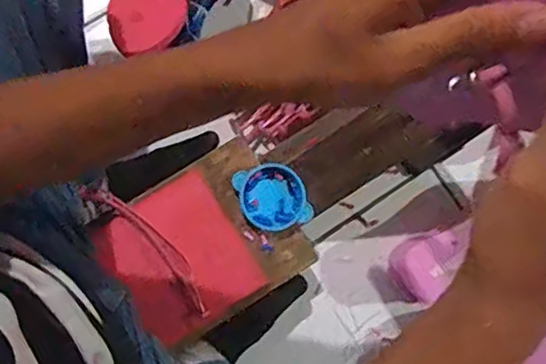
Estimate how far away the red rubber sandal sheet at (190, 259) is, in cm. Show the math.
Edge pixels: (114, 199), (203, 334)
Physical size ~ 17.3 cm
Apparent size = sqrt((203 - 114)**2 + (334 - 199)**2) = 162 px
Focal length ~ 590 px
Distance from the camera = focal length * physical size / apparent size = 590 * 17.3 / 162 = 63.0 cm
